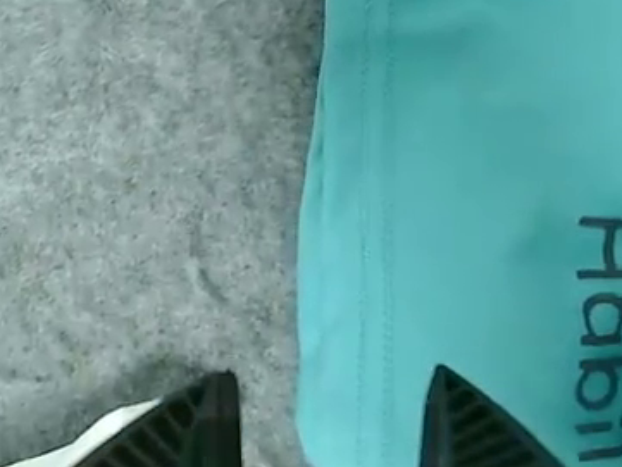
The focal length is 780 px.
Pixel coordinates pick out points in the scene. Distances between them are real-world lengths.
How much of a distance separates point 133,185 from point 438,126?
0.085 metres

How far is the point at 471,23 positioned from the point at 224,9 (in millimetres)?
65

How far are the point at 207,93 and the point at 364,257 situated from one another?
0.062 meters

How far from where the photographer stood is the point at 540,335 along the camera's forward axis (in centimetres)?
20.7

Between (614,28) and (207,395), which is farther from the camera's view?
(614,28)

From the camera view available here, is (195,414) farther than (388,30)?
No

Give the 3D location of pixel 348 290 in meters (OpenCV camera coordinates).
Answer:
(0.010, 0.015, 0.211)

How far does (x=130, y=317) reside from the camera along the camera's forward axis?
0.720ft

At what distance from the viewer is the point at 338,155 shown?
210 millimetres

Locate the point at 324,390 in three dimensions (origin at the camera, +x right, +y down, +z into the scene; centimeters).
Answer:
(0.4, 4.3, 21.3)

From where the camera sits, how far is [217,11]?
0.695 feet

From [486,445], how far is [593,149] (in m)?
0.122

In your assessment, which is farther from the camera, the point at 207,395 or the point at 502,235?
the point at 502,235

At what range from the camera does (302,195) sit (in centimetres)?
21.4

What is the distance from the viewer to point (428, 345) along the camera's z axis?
208mm

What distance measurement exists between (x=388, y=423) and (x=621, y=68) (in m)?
0.111

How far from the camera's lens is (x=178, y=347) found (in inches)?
8.63

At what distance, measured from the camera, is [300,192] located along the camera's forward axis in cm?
21.4

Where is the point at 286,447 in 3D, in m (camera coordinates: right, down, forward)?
(-0.007, 0.061, 0.220)

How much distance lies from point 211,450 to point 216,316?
0.102m

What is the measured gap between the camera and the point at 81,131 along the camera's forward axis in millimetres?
217
